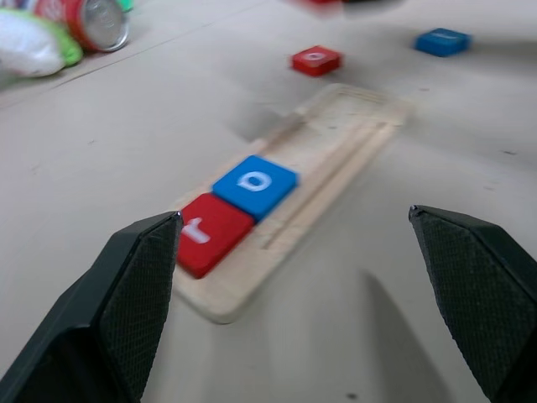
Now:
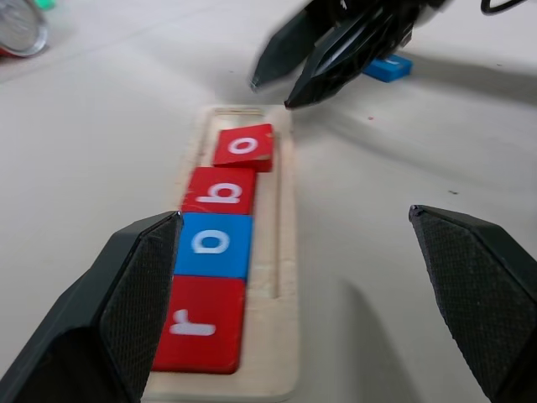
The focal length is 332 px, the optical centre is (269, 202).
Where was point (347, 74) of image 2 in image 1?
moved
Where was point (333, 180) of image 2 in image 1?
[385, 143]
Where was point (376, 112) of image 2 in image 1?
[430, 85]
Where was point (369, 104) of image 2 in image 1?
[423, 77]
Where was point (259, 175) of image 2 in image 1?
moved
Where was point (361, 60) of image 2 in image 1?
moved
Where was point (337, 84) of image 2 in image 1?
moved
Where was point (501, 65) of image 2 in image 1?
out of view
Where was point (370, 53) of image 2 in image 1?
moved
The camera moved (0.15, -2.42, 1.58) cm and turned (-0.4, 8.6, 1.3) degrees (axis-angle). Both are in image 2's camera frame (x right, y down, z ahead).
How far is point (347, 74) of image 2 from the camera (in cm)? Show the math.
In image 1: it moved, so can't triangulate
Estimated depth ≈ 18.7 cm
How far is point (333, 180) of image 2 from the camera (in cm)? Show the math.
In image 1: (385, 143)
Lens distortion: small
With the camera's turn undone = (385, 143) rotated by (0.4, -8.6, -1.3) degrees = (330, 141)
Shift in y = 141 − 180 = -39 px
Pixels from centre = 141 − 202 = -61 px
Depth = (focal length × move down − pixels from centre × move ahead) / shift = (332 × (-2.42) − (-61) × 1.58) / (-39) = (-803.44 − (-96.38)) / (-39) = -707.06 / (-39) = 18.1 cm
